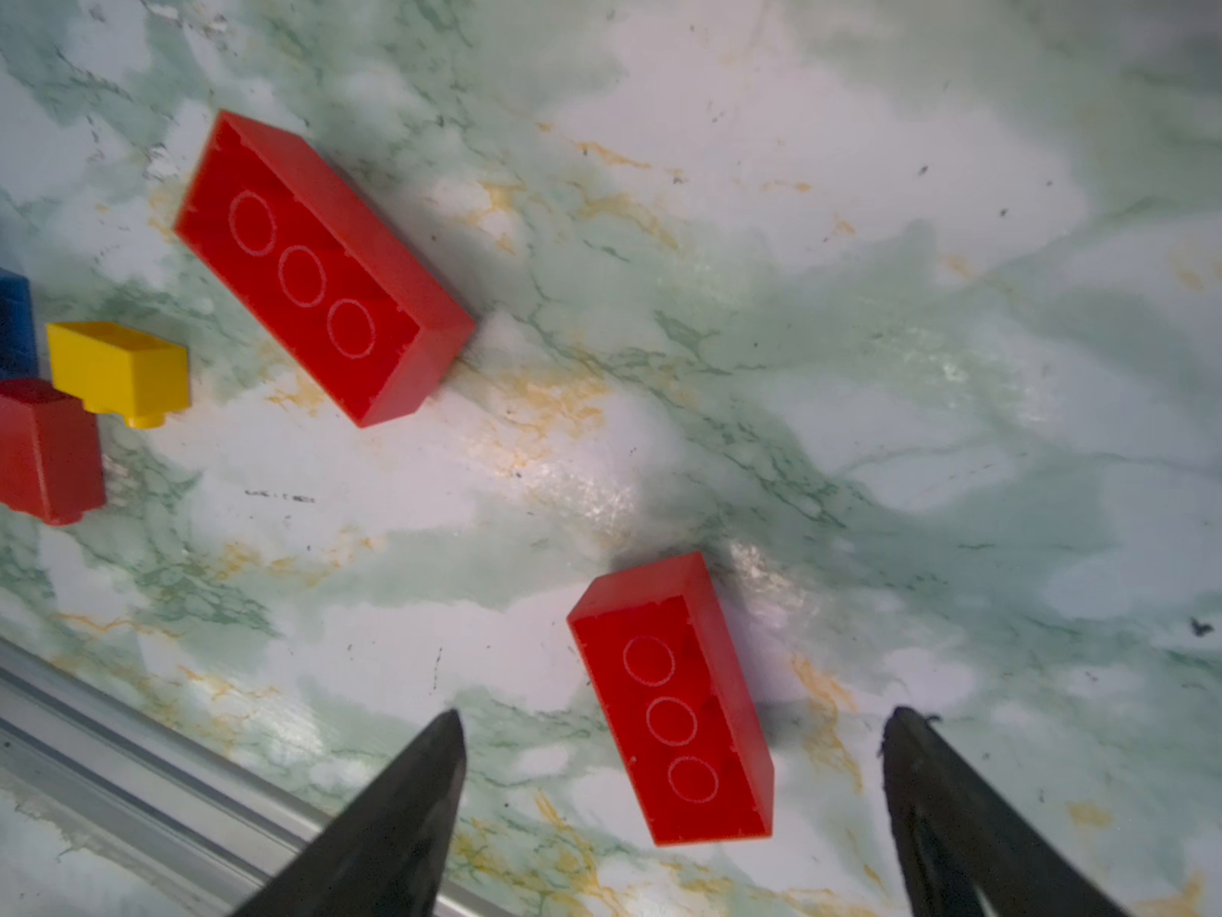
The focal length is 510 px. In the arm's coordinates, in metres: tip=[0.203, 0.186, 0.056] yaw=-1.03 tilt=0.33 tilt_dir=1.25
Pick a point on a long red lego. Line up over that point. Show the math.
Long red lego: pixel (660, 659)
Where the gripper would land: (687, 652)
Gap right in the image ≈ -0.007 m
Gap up in the image ≈ -0.004 m
Image right, in the arm's axes = (cos(yaw), sin(yaw)) = (cos(-1.03), sin(-1.03)) = (0.515, -0.857)
Image up, in the arm's axes = (-sin(yaw), cos(yaw)) = (0.857, 0.515)
Move = gap right · image right + gap up · image up = -0.007 · (0.515, -0.857) + (-0.004) · (0.857, 0.515) = (-0.007, 0.004) m
Goal = tip + move = (0.203, 0.186) + (-0.007, 0.004) = (0.196, 0.190) m
Length of the move = √((-0.007)² + 0.004²) = 0.008 m
Lined up before the move (within 0.02 m)? 0.008 < 0.02, so yes
